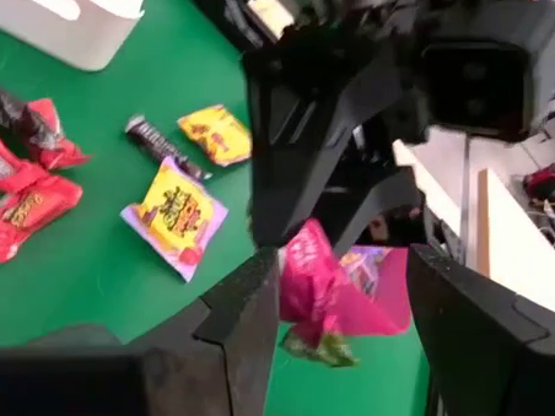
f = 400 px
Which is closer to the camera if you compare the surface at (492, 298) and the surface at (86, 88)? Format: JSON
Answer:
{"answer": "surface at (492, 298)"}
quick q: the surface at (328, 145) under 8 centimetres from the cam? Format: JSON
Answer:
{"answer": false}
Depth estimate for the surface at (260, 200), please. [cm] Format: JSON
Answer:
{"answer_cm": 13.1}
